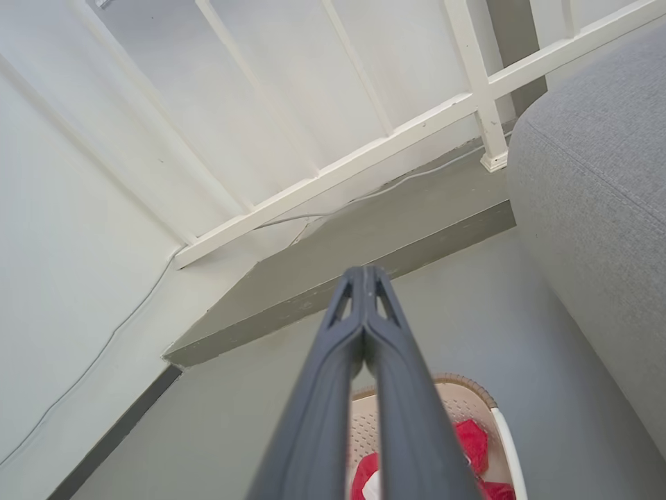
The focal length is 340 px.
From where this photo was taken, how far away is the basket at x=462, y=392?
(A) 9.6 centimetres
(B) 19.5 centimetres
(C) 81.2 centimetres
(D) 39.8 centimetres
D
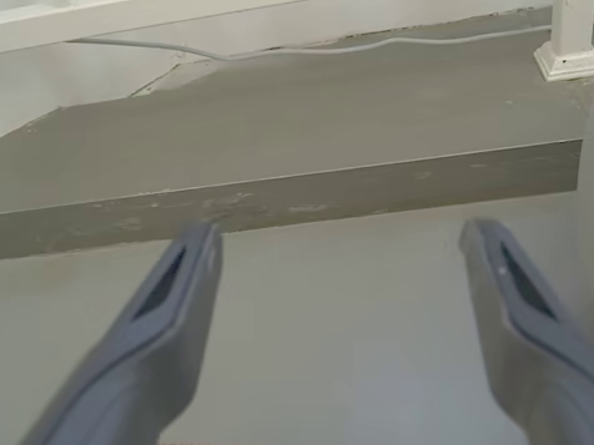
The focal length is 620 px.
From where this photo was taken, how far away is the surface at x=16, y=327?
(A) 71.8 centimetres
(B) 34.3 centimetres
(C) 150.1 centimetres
A
